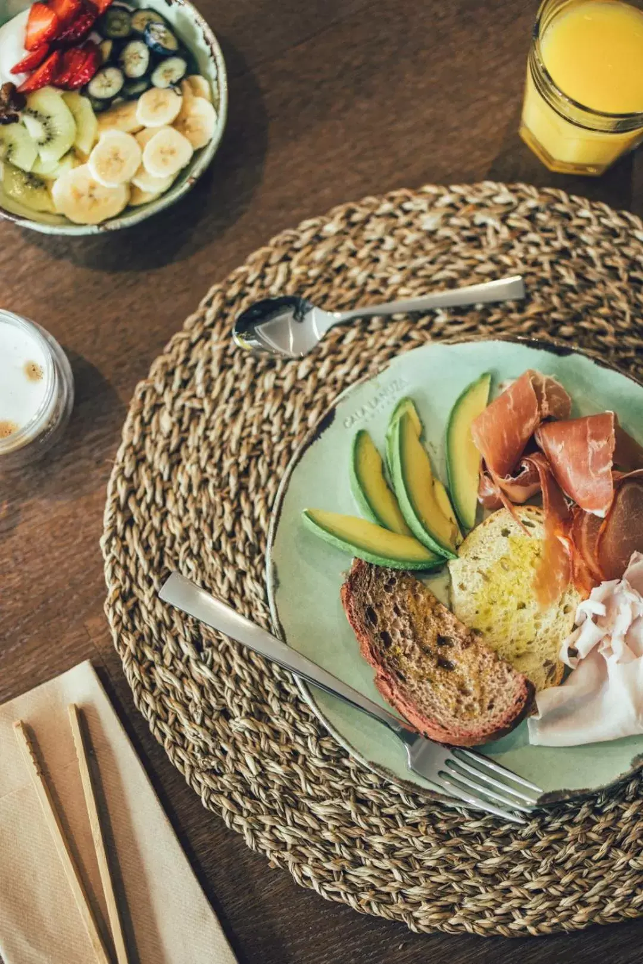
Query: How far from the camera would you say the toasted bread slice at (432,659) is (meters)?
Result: 0.552 m
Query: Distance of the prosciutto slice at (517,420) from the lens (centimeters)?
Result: 54.8 cm
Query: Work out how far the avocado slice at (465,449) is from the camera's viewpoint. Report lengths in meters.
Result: 0.568 m
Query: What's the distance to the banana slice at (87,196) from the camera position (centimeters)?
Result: 61.2 cm
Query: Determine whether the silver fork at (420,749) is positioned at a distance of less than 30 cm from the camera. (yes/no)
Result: No
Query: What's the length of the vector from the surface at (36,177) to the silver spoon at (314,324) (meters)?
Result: 0.161 m
